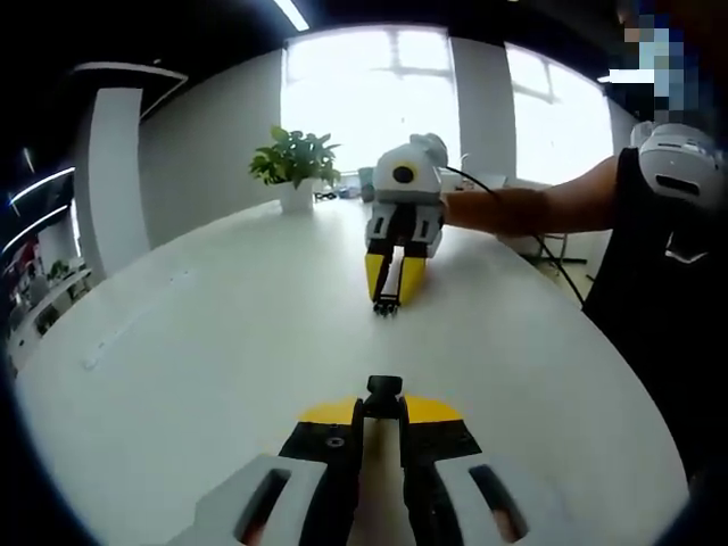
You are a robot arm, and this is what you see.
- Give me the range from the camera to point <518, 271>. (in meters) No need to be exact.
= 0.3
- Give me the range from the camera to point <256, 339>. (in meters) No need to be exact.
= 0.2
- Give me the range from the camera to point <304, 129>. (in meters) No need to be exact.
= 2.0
